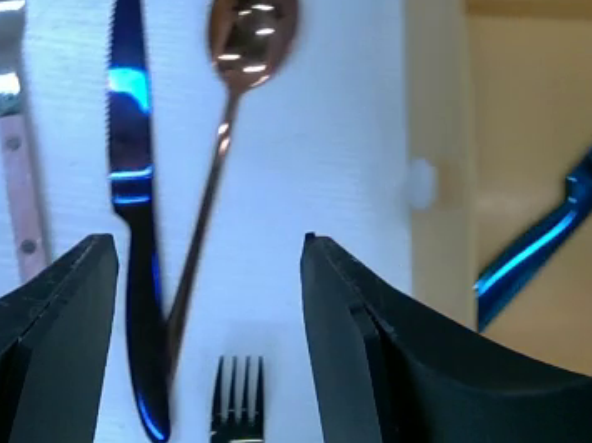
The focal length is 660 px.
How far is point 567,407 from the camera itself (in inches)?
1.79

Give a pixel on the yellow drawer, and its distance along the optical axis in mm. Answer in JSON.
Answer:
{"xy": [439, 77], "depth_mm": 265}

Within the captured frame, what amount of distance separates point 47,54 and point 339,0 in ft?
0.444

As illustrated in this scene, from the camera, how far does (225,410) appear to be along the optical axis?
29.7 centimetres

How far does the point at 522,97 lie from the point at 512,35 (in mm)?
29

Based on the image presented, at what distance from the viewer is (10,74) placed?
0.904 feet

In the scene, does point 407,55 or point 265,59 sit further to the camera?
point 407,55

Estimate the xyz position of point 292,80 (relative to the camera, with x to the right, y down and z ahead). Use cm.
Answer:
(-0.2, -6.4, 29.7)

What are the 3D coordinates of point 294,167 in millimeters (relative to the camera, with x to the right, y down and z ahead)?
(-1, -25, 299)

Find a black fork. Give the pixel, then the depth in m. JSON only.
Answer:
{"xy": [237, 400], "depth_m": 0.297}

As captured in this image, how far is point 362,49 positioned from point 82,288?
22.1 centimetres

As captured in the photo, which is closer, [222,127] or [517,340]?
[222,127]

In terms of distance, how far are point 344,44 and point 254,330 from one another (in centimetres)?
13.6

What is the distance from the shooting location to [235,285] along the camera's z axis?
0.297 metres

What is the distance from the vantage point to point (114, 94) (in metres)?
0.285

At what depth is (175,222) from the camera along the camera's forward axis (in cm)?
29.2

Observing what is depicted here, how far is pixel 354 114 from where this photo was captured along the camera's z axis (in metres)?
0.301

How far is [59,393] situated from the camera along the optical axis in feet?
0.314

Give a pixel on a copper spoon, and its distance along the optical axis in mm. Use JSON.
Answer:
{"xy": [254, 27], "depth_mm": 270}

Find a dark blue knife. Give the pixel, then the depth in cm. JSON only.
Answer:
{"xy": [129, 144], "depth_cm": 28.7}
